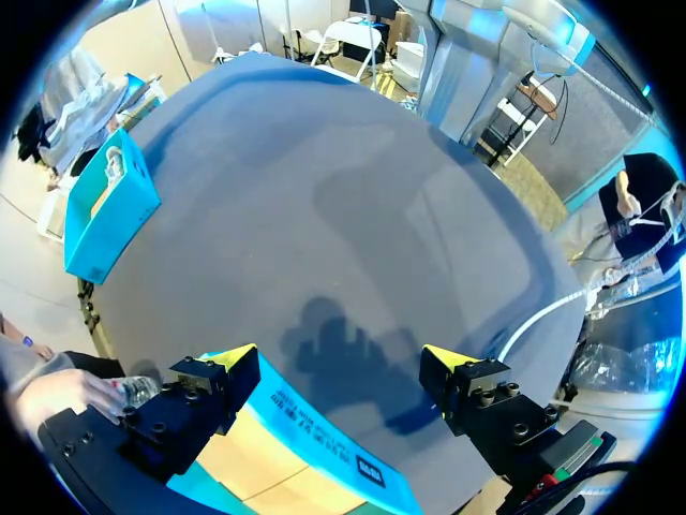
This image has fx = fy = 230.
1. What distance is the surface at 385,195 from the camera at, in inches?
It's about 16.3 inches away.
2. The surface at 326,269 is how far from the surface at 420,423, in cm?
Roughly 31.4 centimeters.
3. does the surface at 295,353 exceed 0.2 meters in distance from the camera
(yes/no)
Yes.
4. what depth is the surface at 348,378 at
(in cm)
Around 32.1 centimeters.
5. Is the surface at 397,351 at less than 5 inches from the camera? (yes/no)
No.
